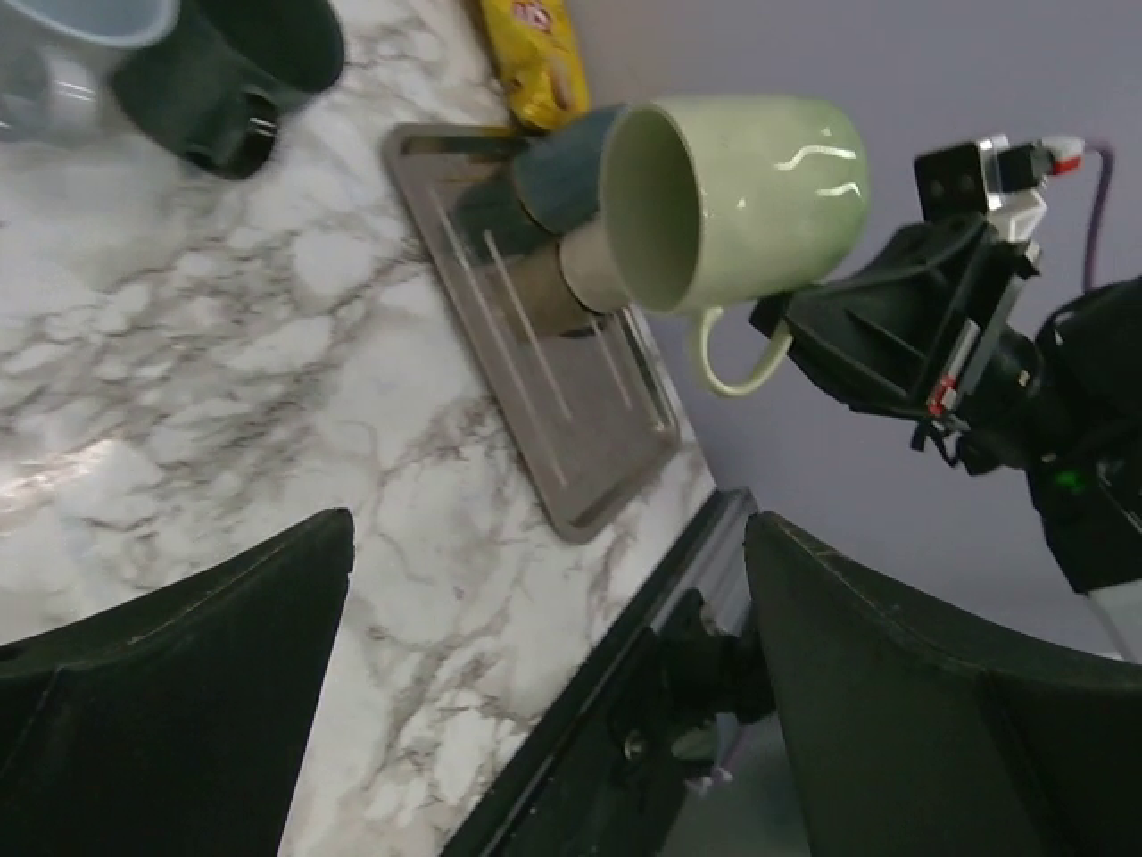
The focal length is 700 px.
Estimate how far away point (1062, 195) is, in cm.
58.9
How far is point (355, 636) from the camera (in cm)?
38.2
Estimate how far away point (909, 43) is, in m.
0.616
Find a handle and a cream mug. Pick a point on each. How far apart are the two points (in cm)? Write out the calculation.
Handle: at (49, 93), depth ≈ 24.9 cm
Cream mug: at (732, 195), depth ≈ 25.8 cm
Offset across the image ≈ 24.9 cm
Depth offset = 25.8 - 24.9 = 0.9 cm
Straight-line distance = √(offset across the image² + depth offset²) = √(24.9² + 0.9²) = 24.9 cm
